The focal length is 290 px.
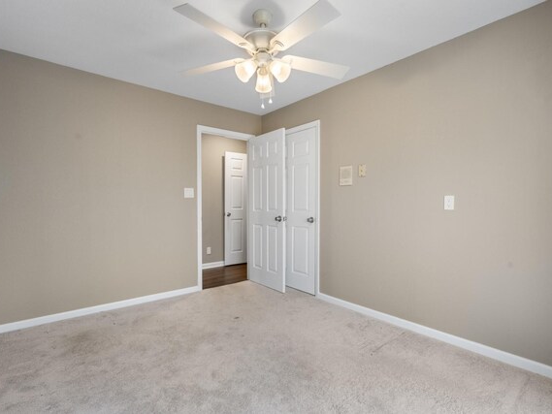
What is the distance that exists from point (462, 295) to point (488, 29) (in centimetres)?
204

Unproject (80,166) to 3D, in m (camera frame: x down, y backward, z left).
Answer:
(-0.41, -2.93, 1.98)

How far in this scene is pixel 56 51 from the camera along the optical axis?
2573 millimetres

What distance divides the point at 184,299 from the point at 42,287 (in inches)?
53.5

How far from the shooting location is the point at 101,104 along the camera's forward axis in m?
3.05

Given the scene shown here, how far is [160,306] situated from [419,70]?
351cm

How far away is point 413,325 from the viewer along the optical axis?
2.57 m

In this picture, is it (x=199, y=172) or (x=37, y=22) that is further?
(x=199, y=172)

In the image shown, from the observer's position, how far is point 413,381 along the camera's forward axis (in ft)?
6.06

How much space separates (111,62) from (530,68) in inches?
135

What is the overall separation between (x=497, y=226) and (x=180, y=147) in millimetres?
3314

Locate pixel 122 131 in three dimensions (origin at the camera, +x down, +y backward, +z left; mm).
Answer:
(-833, -3185, 1684)

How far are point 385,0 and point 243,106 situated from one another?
7.76 ft

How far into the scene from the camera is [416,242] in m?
2.56

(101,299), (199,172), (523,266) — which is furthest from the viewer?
(199,172)

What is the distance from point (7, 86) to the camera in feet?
8.44

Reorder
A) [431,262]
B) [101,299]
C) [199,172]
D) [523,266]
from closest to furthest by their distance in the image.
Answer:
1. [523,266]
2. [431,262]
3. [101,299]
4. [199,172]

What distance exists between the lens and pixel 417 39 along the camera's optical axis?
7.55 feet

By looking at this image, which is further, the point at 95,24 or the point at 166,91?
the point at 166,91

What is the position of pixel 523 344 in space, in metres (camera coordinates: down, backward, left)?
(0.97, -1.98, -1.74)

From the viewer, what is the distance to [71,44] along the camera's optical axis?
2442mm

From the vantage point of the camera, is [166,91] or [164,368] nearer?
[164,368]

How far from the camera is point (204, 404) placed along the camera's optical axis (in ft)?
5.43
